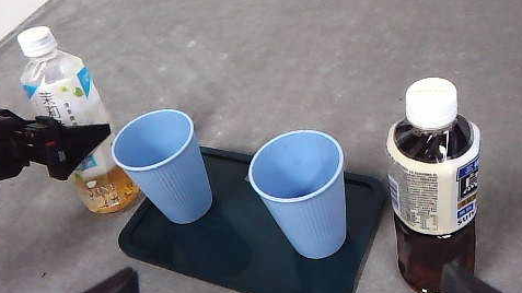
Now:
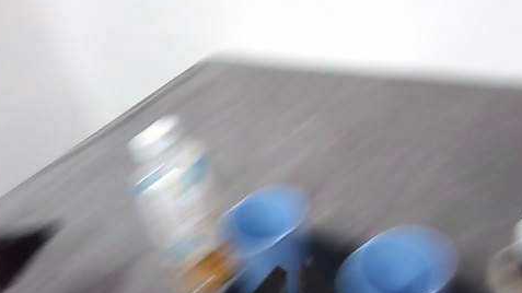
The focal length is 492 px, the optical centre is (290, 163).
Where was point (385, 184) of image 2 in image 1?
[283, 91]
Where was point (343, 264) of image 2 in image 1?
[248, 175]
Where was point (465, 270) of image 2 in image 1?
[364, 163]
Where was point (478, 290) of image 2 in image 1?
[376, 179]
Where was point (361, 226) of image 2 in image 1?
[263, 137]
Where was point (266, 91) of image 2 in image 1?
[149, 9]
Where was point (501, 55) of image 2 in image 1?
out of view
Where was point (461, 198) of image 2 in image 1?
[356, 95]
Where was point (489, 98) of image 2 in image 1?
out of view
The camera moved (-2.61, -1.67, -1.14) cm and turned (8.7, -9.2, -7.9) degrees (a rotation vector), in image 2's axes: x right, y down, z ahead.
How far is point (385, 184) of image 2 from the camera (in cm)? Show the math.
Match in image 1: (283, 91)
Lens distortion: small
Without the rotation = (283, 91) rotated by (-8.7, 9.2, 7.9) degrees = (367, 171)
Disparity in x = 367 - 385 = -18 px
Pixels from centre = 367 - 290 = 77 px
Depth = (focal length · move right - pixels from centre · move ahead) / disparity = (492 · (-2.61) - 77 · (-1.14)) / (-18) = (-1284.12 - (-87.78)) / (-18) = -1196.34 / (-18) = 66.5 cm
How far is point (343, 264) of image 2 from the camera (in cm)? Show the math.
Match in image 1: (248, 175)
Lens distortion: small
Without the rotation = (248, 175) rotated by (-8.7, 9.2, 7.9) degrees = (321, 250)
Disparity in x = 321 - 343 = -22 px
Pixels from centre = 321 - 290 = 31 px
Depth = (focal length · move right - pixels from centre · move ahead) / disparity = (492 · (-2.61) - 31 · (-1.14)) / (-22) = (-1284.12 - (-35.34)) / (-22) = -1248.78 / (-22) = 56.8 cm
